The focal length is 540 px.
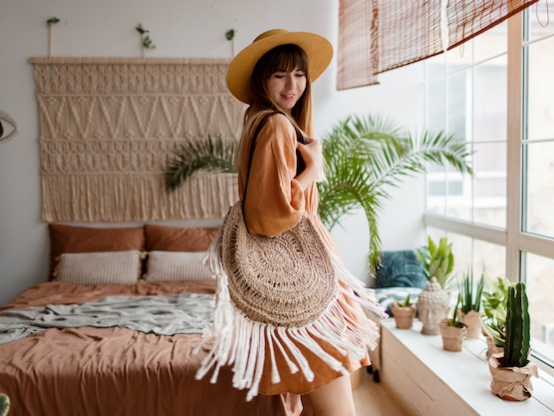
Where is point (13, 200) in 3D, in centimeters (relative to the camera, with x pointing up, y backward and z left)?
(6, -416, 199)

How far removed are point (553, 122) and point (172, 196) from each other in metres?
2.72

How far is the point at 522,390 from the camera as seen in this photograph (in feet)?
7.03

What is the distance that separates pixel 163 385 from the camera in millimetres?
2254

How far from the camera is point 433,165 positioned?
4.18m

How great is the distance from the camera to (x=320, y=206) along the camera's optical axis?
11.2 feet

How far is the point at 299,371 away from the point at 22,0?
3.75 m

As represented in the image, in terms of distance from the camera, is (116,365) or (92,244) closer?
(116,365)

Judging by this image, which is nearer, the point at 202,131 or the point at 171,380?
the point at 171,380

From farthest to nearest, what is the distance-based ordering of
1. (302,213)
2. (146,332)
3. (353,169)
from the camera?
1. (353,169)
2. (146,332)
3. (302,213)

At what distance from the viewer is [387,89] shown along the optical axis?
4304mm

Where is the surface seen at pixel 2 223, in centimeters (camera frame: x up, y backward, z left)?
(-12, -416, 208)

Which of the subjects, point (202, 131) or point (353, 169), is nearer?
point (353, 169)

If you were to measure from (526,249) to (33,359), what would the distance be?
2.41 m

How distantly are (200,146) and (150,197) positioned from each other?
0.55 m

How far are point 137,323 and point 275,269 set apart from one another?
1.49 metres

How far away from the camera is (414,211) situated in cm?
440

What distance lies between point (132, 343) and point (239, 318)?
1209 millimetres

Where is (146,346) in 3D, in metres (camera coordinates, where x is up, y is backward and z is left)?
(-0.63, -2.50, 0.59)

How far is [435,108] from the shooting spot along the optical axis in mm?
4159

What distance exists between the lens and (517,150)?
111 inches

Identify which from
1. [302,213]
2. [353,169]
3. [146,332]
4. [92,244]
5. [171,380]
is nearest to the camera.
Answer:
[302,213]

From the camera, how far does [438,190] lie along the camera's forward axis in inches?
165
